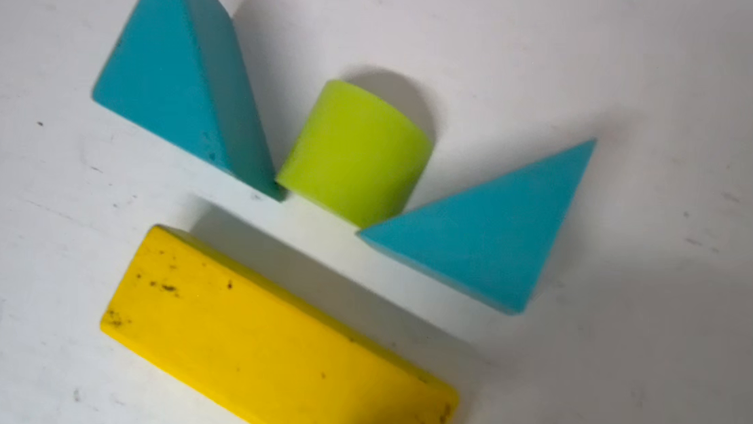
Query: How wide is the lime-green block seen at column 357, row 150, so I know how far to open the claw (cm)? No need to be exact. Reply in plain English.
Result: The lime-green block seen at column 357, row 150 is roughly 3 cm across.
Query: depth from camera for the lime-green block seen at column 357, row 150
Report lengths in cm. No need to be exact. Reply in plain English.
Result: Relative to the camera, the lime-green block seen at column 357, row 150 sits at a depth of 12 cm.
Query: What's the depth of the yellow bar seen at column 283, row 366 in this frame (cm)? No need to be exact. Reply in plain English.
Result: From where the picture was taken, the yellow bar seen at column 283, row 366 is about 11 cm away.
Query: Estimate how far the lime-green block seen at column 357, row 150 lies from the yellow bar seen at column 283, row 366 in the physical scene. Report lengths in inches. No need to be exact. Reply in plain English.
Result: A straight line from the yellow bar seen at column 283, row 366 to the lime-green block seen at column 357, row 150 would be 2 in long.
